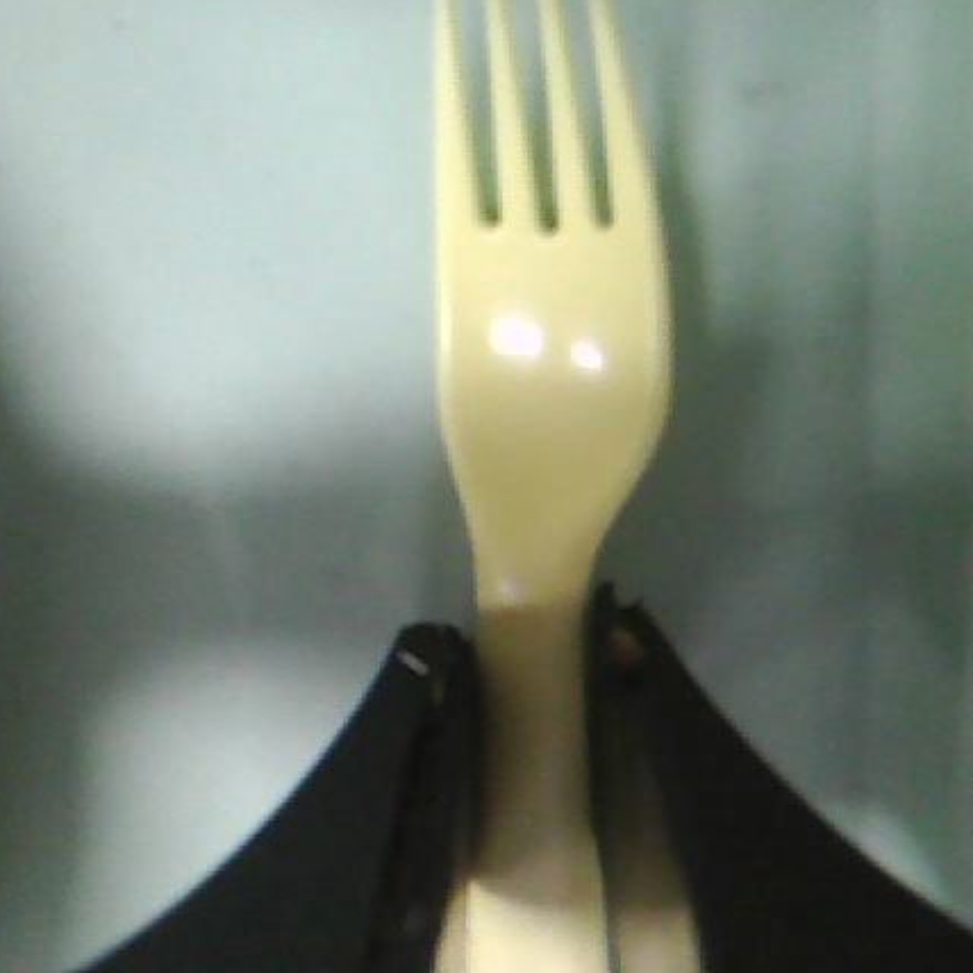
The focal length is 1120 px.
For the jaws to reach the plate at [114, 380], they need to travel 1.8 in to the left, 1.2 in up and 0.6 in forward.
